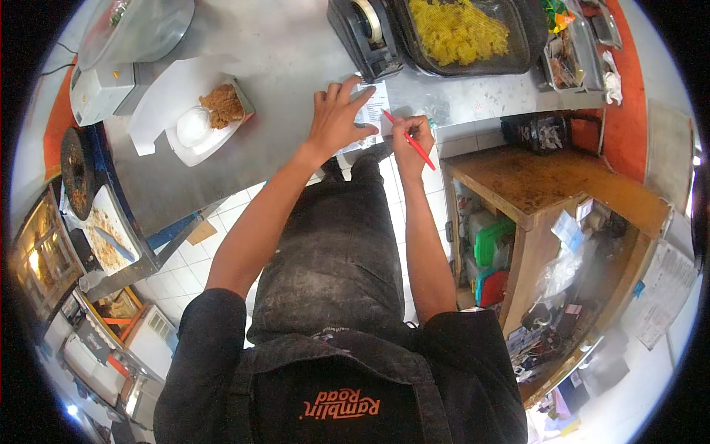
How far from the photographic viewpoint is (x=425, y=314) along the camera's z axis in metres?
0.361

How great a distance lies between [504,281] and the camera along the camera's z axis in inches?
47.01

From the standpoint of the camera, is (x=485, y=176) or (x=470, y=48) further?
(x=485, y=176)

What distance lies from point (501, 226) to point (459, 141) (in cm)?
58.6

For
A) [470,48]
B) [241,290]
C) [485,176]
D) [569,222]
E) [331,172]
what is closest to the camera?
[241,290]

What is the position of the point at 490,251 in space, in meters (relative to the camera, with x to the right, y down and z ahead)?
(0.739, 0.203, 1.144)

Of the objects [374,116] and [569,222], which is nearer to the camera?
[374,116]

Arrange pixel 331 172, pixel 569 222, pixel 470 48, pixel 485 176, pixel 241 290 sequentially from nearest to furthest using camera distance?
1. pixel 241 290
2. pixel 470 48
3. pixel 569 222
4. pixel 485 176
5. pixel 331 172

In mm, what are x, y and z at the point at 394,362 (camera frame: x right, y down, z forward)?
(37, 160, 210)

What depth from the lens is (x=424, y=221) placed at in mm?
396

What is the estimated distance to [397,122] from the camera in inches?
14.82

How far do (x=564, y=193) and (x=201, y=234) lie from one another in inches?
72.34

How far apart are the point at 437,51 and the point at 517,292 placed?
954 mm

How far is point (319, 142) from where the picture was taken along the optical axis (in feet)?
1.188

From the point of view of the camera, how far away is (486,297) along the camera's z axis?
1293 millimetres

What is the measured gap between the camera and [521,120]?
39.92 inches

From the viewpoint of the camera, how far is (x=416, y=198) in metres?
0.407

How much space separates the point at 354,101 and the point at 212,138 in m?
0.323

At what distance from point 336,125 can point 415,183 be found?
0.177 m

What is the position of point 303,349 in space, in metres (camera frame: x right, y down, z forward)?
(-0.060, 0.138, 0.202)

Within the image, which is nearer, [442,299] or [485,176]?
[442,299]

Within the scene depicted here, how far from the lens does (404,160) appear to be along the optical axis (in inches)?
15.48

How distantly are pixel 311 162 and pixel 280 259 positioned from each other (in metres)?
0.218
